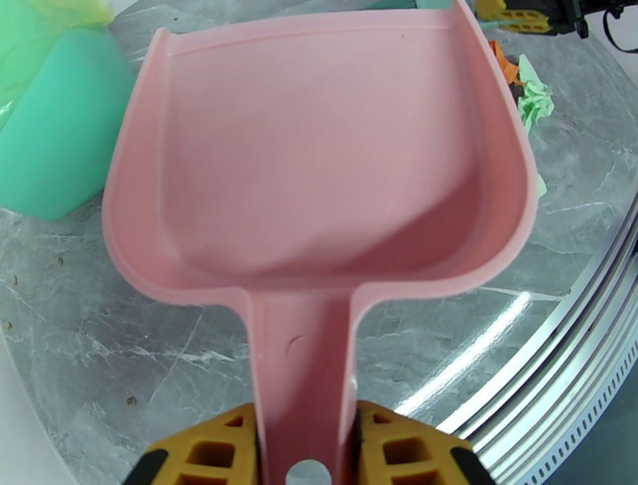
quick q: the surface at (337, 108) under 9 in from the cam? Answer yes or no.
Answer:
Yes
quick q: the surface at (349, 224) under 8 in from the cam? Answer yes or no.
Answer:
Yes
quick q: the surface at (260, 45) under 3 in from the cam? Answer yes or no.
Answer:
No
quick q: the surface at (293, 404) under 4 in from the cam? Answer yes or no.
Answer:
Yes
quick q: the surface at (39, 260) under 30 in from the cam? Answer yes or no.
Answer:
Yes
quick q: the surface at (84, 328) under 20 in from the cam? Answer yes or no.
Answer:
Yes
